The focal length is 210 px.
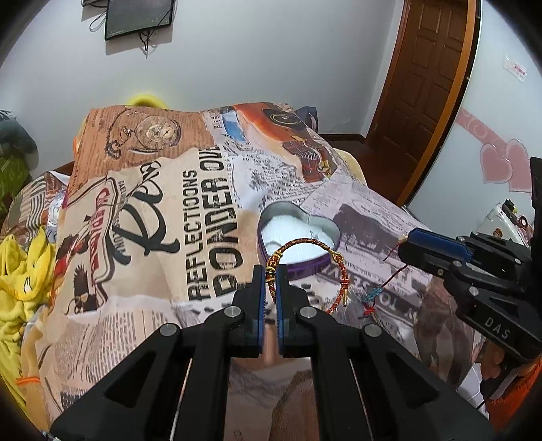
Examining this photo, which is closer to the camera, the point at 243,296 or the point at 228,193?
the point at 243,296

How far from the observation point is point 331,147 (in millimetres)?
550

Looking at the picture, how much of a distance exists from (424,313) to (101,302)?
0.366 metres

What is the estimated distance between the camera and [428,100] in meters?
1.175

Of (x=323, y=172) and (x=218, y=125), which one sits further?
(x=218, y=125)

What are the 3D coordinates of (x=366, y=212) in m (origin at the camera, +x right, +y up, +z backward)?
(0.153, 0.009, -0.314)

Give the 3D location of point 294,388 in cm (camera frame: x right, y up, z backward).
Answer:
(1.9, -14.4, -13.3)

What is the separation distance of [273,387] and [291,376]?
2.3 centimetres

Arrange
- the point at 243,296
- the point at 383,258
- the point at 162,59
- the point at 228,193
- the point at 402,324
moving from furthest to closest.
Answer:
the point at 162,59, the point at 228,193, the point at 383,258, the point at 402,324, the point at 243,296

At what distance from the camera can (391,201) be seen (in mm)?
1406

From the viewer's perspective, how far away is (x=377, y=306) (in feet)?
0.653

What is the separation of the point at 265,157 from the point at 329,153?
19.7 centimetres

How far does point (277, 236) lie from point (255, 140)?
15.78 inches

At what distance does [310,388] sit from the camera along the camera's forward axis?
0.447 ft

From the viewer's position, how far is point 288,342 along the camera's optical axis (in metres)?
0.068

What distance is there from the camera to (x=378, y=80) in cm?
154.5

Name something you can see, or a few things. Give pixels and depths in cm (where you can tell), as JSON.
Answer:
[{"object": "newspaper-print bedspread", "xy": [162, 190], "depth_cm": 28.1}, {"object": "brown wooden door", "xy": [430, 77]}]

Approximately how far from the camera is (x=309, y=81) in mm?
1358
